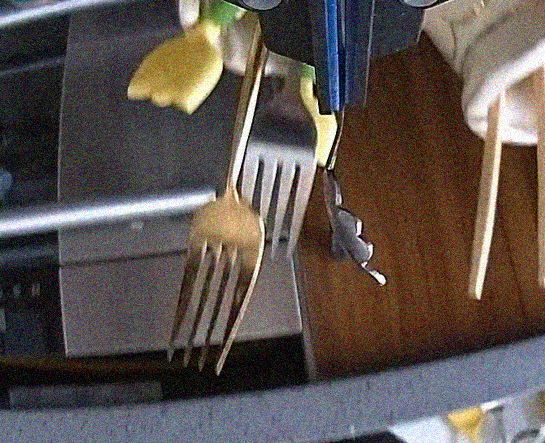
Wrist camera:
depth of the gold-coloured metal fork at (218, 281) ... 179 millimetres
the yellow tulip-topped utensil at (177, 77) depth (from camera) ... 133 millimetres
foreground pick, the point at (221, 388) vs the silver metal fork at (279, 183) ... the silver metal fork at (279, 183)
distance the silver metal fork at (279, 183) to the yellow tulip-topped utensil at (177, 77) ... 55 millimetres
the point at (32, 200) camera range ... 416 millimetres
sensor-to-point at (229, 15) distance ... 144 millimetres
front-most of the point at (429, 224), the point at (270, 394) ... the point at (270, 394)
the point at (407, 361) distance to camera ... 381 millimetres
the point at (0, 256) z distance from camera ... 405 millimetres
